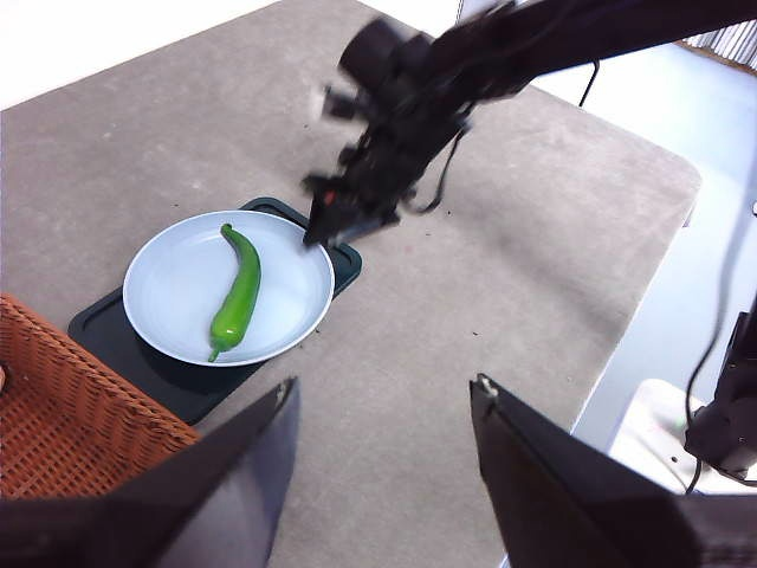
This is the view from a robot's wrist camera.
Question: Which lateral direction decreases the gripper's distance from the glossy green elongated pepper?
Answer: left

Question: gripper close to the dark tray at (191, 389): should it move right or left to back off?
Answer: right

